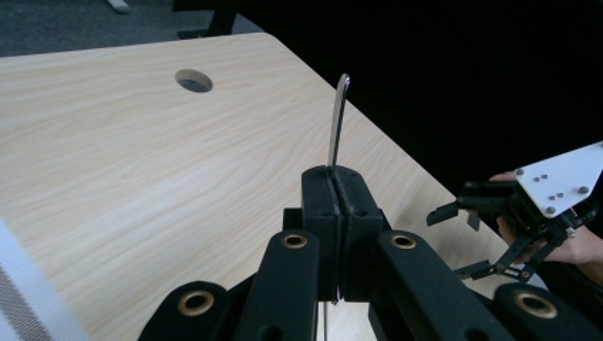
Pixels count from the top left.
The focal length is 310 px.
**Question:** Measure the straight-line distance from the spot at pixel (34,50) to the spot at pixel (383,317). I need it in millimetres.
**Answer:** 1647 mm

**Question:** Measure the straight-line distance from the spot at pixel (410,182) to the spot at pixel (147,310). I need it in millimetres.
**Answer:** 410 mm

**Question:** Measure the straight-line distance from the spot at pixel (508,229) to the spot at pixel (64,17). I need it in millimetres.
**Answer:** 1851 mm

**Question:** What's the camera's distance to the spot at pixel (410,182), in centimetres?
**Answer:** 50.4 cm

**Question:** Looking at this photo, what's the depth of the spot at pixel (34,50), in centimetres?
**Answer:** 121.2 cm

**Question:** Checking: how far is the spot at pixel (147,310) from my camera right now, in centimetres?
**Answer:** 23.0 cm

